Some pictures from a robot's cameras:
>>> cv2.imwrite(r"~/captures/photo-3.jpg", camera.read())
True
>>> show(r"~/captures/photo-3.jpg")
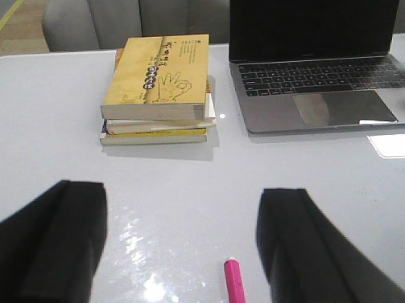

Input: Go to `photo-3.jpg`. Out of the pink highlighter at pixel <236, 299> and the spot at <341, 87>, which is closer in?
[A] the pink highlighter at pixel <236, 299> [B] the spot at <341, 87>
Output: [A] the pink highlighter at pixel <236, 299>
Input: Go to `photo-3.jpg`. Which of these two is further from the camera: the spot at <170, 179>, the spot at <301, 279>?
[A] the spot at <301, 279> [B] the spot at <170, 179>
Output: [B] the spot at <170, 179>
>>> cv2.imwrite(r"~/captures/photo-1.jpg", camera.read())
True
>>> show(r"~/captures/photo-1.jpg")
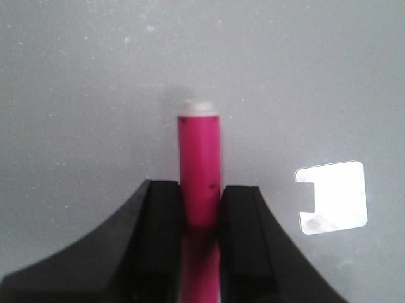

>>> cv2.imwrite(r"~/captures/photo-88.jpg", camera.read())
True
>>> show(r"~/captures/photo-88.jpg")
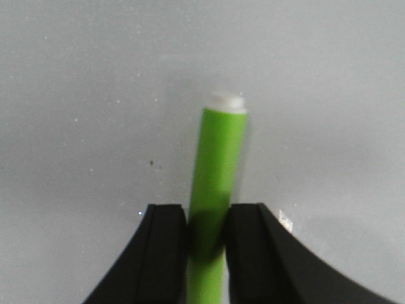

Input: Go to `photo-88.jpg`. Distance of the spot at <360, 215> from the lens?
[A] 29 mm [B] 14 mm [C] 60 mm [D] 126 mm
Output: [D] 126 mm
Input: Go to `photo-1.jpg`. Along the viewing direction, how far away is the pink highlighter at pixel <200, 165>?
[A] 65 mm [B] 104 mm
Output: [B] 104 mm
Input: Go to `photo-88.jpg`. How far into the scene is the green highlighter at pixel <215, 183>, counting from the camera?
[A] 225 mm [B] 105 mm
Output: [B] 105 mm
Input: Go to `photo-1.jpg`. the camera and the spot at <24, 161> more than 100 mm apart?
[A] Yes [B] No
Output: [A] Yes
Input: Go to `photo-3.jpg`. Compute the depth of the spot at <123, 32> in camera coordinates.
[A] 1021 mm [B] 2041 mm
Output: [A] 1021 mm
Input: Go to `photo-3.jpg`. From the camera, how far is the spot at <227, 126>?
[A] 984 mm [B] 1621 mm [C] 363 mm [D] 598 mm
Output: [D] 598 mm
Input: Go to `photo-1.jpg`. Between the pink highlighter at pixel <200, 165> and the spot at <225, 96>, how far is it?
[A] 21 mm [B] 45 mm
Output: [B] 45 mm
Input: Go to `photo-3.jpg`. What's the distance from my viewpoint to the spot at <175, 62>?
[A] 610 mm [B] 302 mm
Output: [A] 610 mm
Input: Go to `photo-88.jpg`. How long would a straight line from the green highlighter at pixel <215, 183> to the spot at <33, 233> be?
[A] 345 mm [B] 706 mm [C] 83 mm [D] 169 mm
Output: [C] 83 mm
